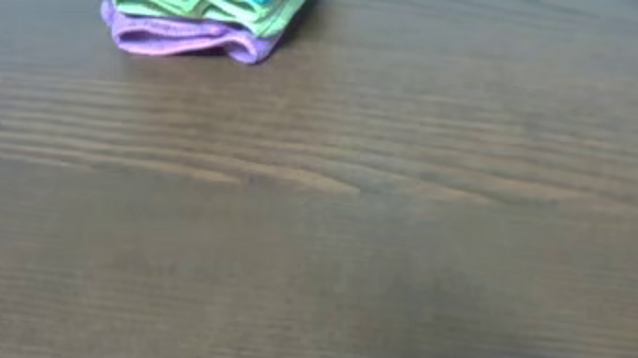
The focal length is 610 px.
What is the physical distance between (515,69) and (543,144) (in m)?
0.078

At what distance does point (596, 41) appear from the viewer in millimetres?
422

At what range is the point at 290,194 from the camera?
0.318 m

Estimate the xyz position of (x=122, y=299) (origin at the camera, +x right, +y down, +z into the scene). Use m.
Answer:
(-0.084, 0.053, 0.276)

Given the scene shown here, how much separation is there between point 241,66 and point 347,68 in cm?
6.7

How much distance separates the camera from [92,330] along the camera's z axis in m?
0.264

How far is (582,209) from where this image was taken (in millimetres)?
300

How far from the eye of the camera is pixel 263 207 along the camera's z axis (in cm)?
31.2

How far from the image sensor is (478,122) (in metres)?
0.358

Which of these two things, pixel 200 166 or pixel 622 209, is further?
pixel 200 166

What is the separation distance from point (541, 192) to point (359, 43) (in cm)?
17.6

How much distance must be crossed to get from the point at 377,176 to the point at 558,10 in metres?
0.240

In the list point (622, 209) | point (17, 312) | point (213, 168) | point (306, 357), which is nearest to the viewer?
point (306, 357)

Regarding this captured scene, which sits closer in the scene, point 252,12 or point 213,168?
point 213,168

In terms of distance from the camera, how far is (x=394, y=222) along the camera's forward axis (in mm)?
301

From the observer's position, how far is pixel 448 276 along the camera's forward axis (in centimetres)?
27.3

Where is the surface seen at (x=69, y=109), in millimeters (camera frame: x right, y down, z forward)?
(-140, -39, 382)

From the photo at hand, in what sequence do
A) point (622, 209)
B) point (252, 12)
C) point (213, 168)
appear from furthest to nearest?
point (252, 12) > point (213, 168) > point (622, 209)

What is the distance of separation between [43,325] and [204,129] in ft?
0.454

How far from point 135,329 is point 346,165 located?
13.5 cm

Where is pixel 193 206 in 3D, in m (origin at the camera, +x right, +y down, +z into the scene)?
(-0.061, 0.014, 0.316)

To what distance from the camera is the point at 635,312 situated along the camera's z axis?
0.250 metres

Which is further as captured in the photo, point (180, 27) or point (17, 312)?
point (180, 27)
